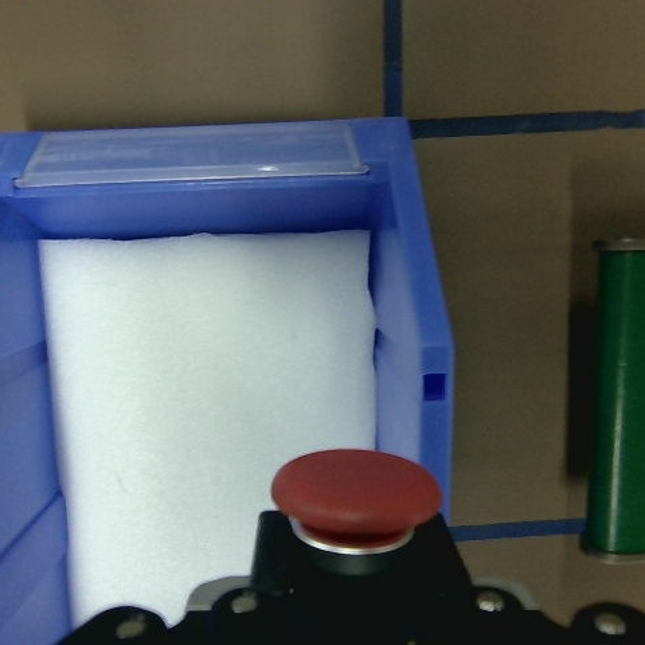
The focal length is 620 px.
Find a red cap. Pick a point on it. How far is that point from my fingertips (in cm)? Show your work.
Where the fingertips would meet: at (359, 548), depth ≈ 16.0 cm
Red cap: at (355, 491), depth ≈ 14.8 cm
Ahead = object depth − fingertip depth = 14.8 − 16.0 = -1.2 cm
Right of the fingertips ≈ -0.2 cm
Down from the fingertips ≈ -1.8 cm
Total distance = √(ahead² + right² + down²) = √((-1.2)² + (-0.2)² + (-1.8)²) = 2.2 cm
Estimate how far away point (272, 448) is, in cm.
33.7
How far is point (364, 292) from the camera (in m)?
0.33
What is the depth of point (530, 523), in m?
0.38
